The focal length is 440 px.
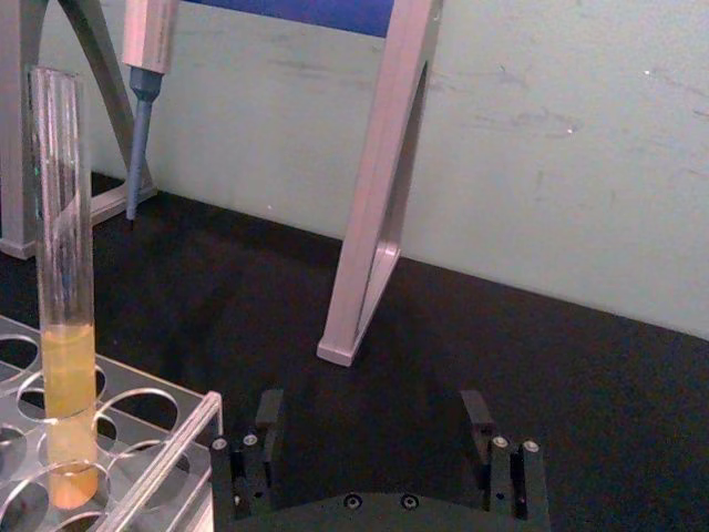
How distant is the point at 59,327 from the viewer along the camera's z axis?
0.165m

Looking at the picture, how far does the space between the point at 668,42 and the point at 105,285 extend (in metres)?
0.464

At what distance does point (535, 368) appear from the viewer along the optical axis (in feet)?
1.100

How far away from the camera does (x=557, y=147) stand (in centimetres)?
36.8

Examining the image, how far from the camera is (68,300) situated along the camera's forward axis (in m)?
0.163

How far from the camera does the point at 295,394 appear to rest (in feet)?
0.927

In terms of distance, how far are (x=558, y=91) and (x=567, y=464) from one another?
0.910ft

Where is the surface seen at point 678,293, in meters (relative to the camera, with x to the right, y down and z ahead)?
(0.300, 0.025, 0.396)

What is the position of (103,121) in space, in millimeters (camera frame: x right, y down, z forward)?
(-282, -165, 492)

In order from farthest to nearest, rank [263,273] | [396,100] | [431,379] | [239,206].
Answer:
1. [239,206]
2. [263,273]
3. [431,379]
4. [396,100]

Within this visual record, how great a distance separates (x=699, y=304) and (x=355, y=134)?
353mm

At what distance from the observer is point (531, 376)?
327 mm

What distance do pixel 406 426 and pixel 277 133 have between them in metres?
0.302

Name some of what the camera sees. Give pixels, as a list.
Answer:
- glass tube [61,222]

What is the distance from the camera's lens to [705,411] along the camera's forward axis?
0.321m

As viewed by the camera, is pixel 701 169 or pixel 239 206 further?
pixel 239 206

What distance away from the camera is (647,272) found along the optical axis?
39.5cm
